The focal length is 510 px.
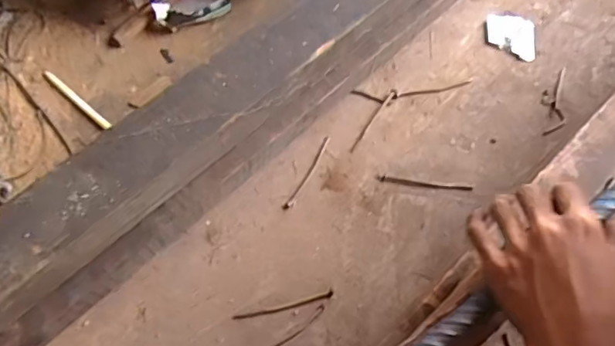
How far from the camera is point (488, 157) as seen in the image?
0.592 metres

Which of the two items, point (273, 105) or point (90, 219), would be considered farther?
point (273, 105)

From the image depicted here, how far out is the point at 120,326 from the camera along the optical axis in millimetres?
506

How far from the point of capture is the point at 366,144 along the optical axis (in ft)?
1.959

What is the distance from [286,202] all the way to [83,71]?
30.1cm

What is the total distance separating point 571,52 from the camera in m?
0.663

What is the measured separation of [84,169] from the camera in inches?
17.74

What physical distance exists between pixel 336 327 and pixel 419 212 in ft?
0.516

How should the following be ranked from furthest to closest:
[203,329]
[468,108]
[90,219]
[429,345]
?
[468,108] > [203,329] > [90,219] > [429,345]

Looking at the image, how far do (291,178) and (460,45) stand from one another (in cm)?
28.9

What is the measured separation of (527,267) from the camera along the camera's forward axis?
1.103 ft

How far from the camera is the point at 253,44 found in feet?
1.690

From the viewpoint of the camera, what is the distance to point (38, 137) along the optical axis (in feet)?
1.919

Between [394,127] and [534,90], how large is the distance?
18.7cm

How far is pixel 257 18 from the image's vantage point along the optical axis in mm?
678

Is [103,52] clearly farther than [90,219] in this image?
Yes

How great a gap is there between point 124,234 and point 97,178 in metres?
0.058

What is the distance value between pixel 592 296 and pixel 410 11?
395 millimetres

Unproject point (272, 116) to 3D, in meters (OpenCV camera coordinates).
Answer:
(-0.036, -0.058, 0.520)

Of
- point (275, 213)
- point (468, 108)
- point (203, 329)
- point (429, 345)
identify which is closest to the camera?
point (429, 345)

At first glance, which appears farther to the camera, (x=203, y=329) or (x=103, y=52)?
(x=103, y=52)

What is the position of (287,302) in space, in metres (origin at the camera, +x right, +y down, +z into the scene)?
(-0.021, 0.132, 0.520)

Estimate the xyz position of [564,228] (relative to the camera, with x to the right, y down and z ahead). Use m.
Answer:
(0.169, 0.037, 0.335)
